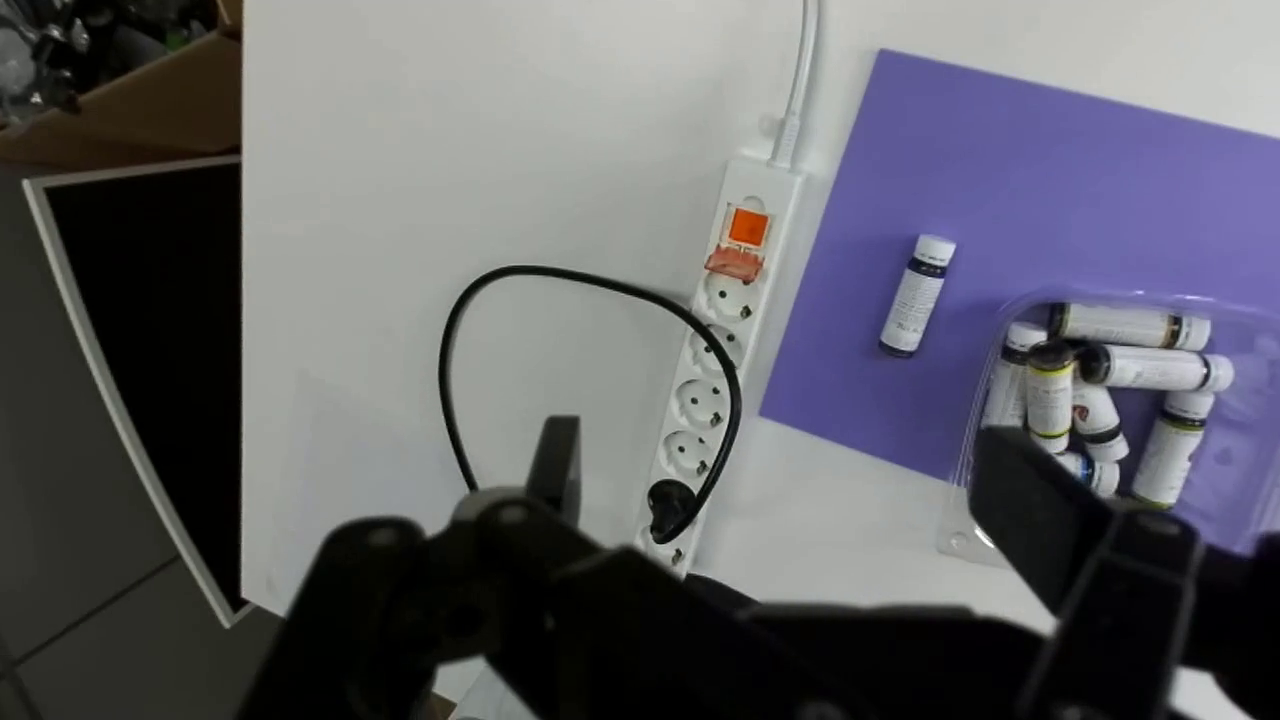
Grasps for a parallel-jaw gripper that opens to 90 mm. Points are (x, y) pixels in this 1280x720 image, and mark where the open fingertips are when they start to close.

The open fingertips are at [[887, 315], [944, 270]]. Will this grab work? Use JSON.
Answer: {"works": false, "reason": "too_narrow"}

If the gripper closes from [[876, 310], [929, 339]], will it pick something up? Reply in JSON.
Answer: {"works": true}

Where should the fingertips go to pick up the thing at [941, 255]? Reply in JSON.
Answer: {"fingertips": [[880, 283], [950, 303]]}

